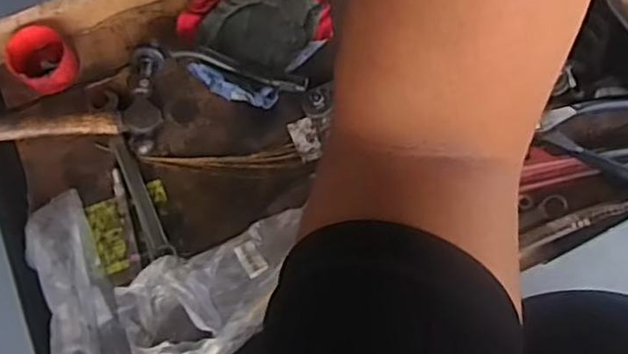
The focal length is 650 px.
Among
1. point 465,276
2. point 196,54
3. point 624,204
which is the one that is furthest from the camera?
point 196,54

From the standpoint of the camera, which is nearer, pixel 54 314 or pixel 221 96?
pixel 54 314

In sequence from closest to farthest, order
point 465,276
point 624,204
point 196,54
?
point 465,276, point 624,204, point 196,54

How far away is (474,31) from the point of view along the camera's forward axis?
0.224 metres

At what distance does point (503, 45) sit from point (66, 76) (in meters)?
0.633

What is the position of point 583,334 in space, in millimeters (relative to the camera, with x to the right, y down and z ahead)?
(156, 91, 372)

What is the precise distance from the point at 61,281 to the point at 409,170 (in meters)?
0.528

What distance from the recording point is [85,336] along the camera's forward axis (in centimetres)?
66.0

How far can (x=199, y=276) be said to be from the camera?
2.054ft

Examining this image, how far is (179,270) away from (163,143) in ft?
0.612

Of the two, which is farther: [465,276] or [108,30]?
[108,30]

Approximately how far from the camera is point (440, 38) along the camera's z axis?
0.226 meters

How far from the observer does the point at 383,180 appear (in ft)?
0.792

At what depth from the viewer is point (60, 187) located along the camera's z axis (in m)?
0.731

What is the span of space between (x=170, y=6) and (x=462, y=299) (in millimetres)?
675

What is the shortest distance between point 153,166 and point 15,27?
0.234 m

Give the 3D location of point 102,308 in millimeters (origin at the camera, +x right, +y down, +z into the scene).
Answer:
(-223, 138, 696)

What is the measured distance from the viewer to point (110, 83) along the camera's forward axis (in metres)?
0.774

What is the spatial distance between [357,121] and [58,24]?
0.627 meters

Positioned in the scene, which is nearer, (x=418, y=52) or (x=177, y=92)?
(x=418, y=52)

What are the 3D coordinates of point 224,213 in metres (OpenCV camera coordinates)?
(-0.096, 0.039, 0.705)

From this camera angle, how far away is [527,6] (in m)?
0.221

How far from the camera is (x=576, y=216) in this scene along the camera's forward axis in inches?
25.53
